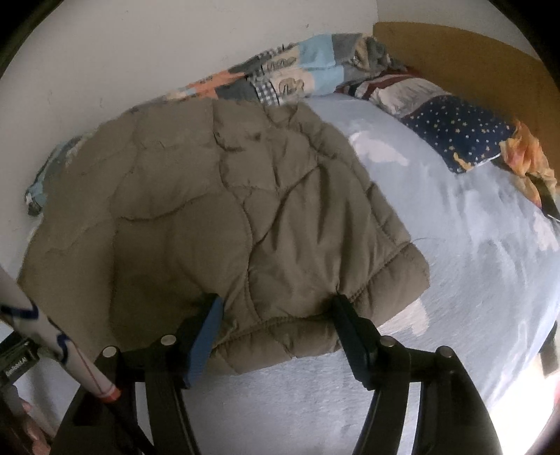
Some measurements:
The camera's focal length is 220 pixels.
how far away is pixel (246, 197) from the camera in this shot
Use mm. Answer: Around 149 mm
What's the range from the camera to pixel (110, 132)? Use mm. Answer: Around 176 mm
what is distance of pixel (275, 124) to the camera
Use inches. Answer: Around 8.8 in
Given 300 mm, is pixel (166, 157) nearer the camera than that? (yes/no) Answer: Yes
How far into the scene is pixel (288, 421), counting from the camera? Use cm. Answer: Around 12.1 cm
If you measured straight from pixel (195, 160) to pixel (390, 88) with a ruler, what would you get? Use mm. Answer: Around 732 mm
